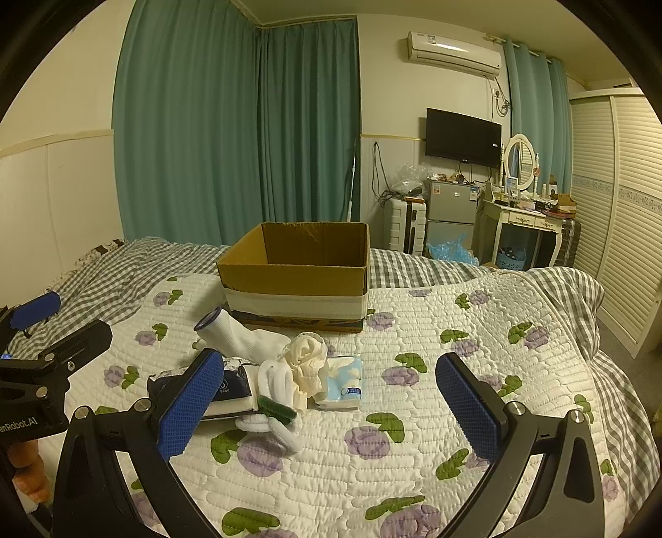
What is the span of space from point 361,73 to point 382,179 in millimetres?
1024

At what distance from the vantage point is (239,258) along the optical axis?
1.372 ft

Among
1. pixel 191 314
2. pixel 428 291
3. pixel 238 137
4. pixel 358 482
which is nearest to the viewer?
pixel 358 482

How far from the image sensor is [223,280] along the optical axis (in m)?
0.358

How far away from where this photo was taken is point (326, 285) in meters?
0.340

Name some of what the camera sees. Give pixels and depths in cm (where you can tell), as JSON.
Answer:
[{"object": "small fridge", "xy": [451, 215], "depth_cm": 171.5}, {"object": "flowered quilt", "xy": [434, 373]}, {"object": "suitcase", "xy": [403, 228], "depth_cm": 178.6}, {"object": "open cardboard box", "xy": [297, 275], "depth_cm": 33.7}, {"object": "louvred wardrobe", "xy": [620, 207]}, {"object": "bed stand green curtains", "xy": [248, 137], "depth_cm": 181.8}]

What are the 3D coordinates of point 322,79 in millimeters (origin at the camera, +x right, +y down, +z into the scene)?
(-63, -1764, 1767)

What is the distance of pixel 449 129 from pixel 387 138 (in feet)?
1.831

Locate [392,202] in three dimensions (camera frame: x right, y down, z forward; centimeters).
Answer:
(44.9, -54.3, 176.2)

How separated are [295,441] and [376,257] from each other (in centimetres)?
44.6

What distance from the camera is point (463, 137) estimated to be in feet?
5.607

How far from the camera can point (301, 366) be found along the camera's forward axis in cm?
25.5

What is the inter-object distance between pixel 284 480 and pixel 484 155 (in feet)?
7.975

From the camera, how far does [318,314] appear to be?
1.201 feet

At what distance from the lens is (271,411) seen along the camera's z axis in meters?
0.205

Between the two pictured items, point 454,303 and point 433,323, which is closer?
point 433,323

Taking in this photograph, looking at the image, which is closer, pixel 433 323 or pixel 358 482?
pixel 358 482

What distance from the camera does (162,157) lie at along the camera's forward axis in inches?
38.79
